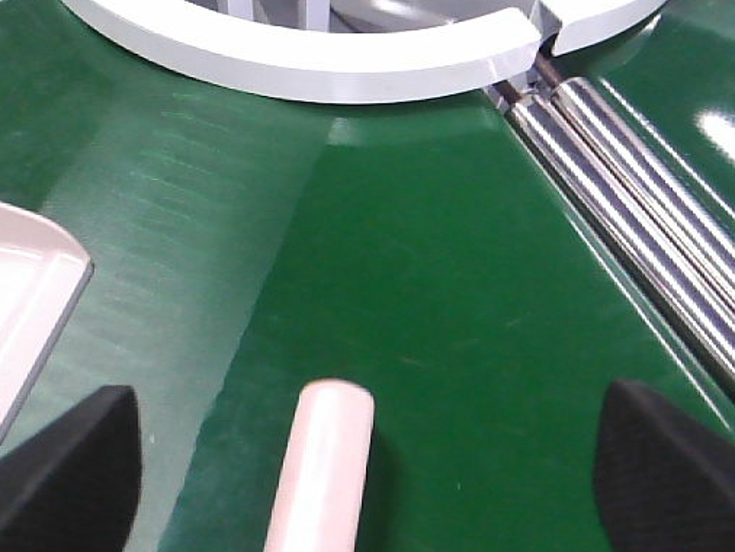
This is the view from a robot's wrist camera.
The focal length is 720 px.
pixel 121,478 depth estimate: 0.11 m
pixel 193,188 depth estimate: 0.48 m
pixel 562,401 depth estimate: 0.42 m
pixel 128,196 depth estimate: 0.47 m
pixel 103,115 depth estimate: 0.51 m
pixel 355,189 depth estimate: 0.49 m
